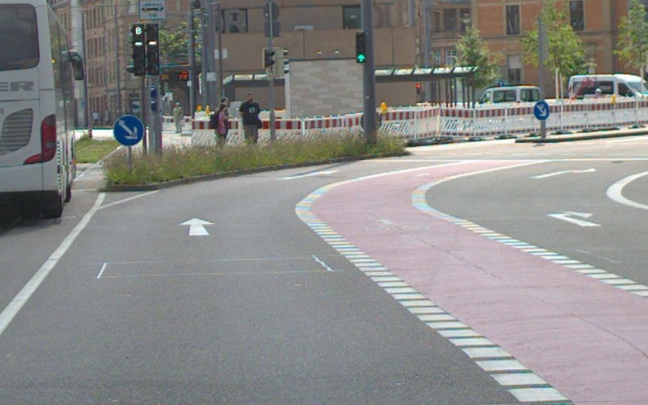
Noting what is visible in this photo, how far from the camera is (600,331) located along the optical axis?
52.2 feet

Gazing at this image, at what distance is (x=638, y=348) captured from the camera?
14.8 m

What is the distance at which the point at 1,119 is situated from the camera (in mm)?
33312

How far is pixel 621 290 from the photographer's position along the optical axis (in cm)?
1946

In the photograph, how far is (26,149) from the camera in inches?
1315

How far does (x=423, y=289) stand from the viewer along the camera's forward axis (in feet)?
65.9

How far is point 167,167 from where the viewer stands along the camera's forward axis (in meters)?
47.3

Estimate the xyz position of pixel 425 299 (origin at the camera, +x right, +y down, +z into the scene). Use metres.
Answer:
(0.80, 0.75, 19.34)

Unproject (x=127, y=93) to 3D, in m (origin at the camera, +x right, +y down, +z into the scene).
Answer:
(-3.76, -2.09, 47.21)

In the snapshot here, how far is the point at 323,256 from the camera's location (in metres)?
25.5

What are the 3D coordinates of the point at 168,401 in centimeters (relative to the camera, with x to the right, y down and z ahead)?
(-81, 103, 1289)

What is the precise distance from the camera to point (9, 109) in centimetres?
3334
